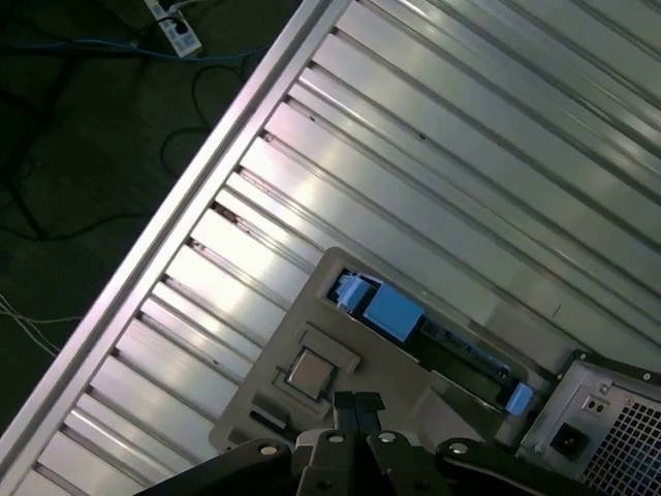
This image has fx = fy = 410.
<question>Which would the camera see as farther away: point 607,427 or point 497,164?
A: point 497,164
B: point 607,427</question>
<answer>A: point 497,164</answer>
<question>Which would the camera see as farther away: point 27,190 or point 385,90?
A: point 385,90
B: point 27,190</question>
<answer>B: point 27,190</answer>
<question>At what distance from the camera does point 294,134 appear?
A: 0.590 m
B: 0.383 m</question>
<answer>B: 0.383 m</answer>
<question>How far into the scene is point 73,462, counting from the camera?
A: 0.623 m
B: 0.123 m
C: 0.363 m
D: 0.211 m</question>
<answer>C: 0.363 m</answer>
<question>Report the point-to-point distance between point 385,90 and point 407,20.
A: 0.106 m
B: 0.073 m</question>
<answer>B: 0.073 m</answer>
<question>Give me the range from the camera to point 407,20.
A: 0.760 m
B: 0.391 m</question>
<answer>B: 0.391 m</answer>
